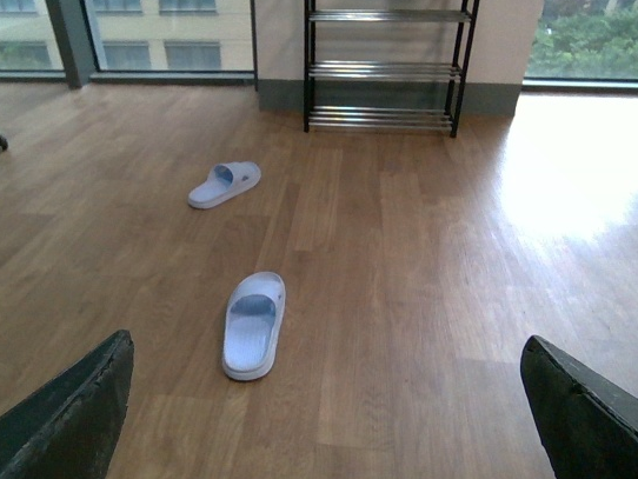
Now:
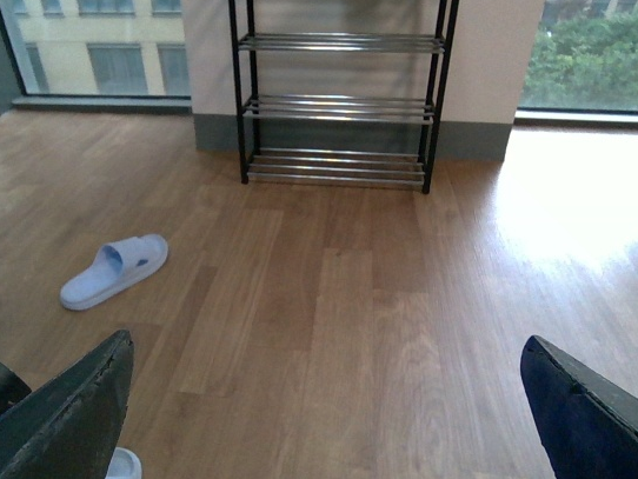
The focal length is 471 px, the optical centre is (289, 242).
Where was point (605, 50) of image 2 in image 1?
[604, 45]
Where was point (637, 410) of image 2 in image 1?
on the gripper
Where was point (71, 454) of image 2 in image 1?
on the gripper
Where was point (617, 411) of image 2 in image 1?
on the gripper
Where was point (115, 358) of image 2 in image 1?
on the gripper
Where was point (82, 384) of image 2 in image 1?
on the gripper
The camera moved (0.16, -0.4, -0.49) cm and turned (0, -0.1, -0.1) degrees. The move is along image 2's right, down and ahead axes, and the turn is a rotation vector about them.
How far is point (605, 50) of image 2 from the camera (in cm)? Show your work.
Same point in image 1: (604, 45)
Lens distortion: small
Without the rotation = (604, 45) rotated by (0, 0.1, 0.1) degrees = (606, 45)
Shift in y = 45 - 50 = -5 px, too small to triangulate
Depth: about 151.2 cm
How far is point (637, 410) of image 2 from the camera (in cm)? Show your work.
Same point in image 1: it moves with the camera, so can't triangulate
Depth: about 7.5 cm
